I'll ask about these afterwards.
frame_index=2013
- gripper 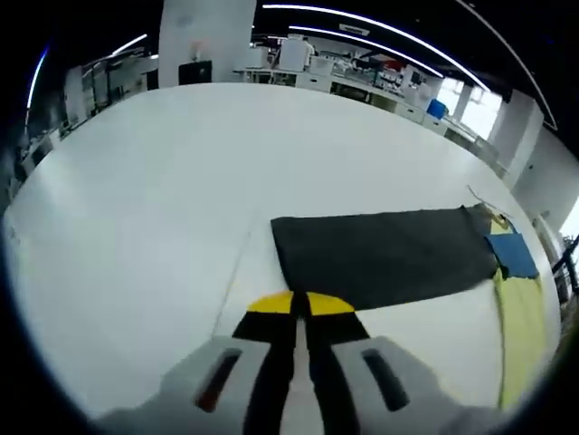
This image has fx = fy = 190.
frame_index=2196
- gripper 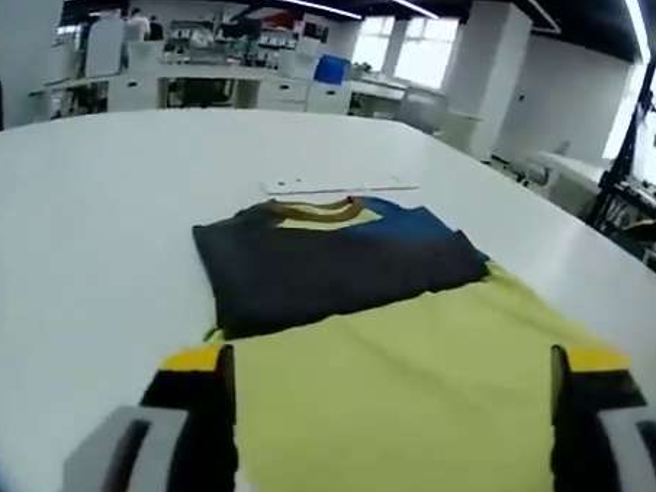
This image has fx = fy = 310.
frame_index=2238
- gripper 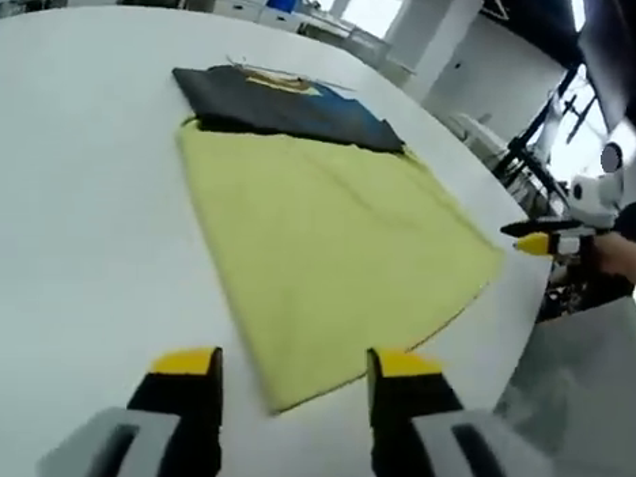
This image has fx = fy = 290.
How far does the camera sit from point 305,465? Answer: 0.109m
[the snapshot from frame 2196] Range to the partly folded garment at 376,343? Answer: 0.245m
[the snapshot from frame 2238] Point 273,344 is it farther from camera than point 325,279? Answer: nope
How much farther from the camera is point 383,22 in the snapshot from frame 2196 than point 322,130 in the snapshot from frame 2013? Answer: 5.078m
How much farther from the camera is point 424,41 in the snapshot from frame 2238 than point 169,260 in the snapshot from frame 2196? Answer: 3.078m
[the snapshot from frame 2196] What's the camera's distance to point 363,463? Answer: 0.157m
